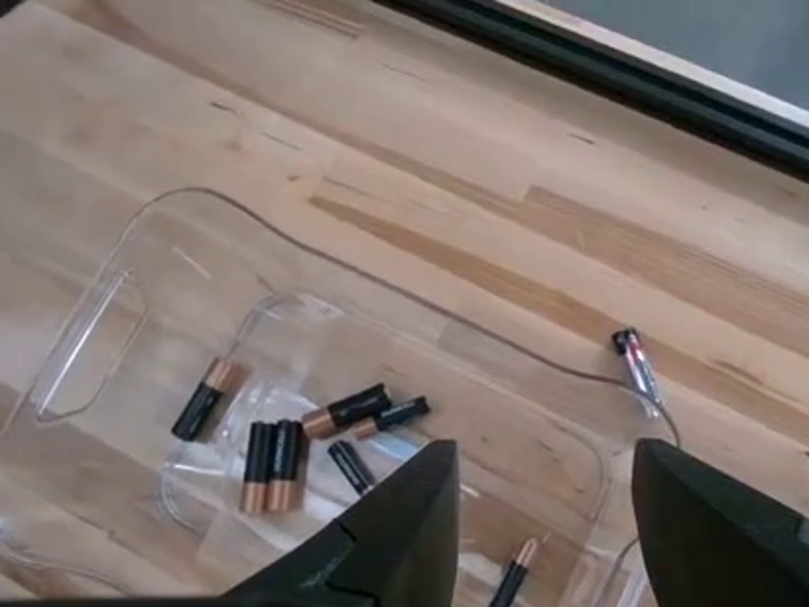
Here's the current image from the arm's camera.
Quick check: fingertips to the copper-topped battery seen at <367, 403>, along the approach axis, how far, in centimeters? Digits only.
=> 22.3
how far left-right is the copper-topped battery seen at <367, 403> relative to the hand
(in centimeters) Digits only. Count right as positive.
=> -8.1
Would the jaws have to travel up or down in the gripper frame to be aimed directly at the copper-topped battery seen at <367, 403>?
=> down
